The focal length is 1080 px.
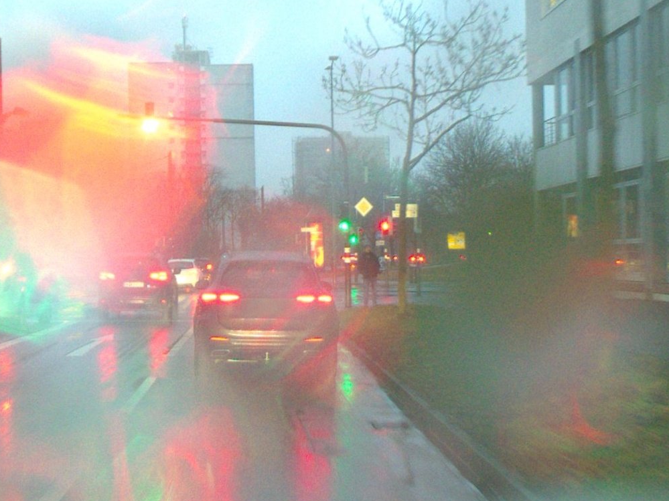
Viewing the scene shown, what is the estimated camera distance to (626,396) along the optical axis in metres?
9.10

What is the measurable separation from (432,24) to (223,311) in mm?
12306

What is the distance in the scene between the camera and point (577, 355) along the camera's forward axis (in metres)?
12.6

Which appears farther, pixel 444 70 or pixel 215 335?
pixel 444 70

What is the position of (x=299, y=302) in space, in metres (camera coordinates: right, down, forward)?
(-0.43, 0.59, 13.09)

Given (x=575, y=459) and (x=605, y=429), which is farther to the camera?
(x=605, y=429)

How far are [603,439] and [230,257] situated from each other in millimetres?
6357

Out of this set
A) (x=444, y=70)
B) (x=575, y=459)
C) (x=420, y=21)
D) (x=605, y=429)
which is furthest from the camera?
(x=420, y=21)

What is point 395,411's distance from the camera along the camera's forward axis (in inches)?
508

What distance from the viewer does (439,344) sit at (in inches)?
622

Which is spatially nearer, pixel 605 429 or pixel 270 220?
pixel 605 429

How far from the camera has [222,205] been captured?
1288 cm

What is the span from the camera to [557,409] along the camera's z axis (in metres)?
9.24

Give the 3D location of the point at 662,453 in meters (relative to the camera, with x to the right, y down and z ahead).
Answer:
(2.11, 1.25, 6.99)

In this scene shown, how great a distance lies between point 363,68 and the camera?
75.7ft

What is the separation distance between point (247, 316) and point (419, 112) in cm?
1060

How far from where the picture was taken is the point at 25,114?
3574 centimetres

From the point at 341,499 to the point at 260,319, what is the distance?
7.46 feet

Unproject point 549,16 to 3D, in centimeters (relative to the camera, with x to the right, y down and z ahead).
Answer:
(686, -715, 3474)

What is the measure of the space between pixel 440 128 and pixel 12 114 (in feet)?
59.0

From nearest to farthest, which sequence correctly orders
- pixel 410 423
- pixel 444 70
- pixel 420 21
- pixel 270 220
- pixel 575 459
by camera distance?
pixel 575 459 → pixel 410 423 → pixel 270 220 → pixel 444 70 → pixel 420 21

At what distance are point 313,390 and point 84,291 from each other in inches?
558

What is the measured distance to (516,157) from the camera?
2797 inches
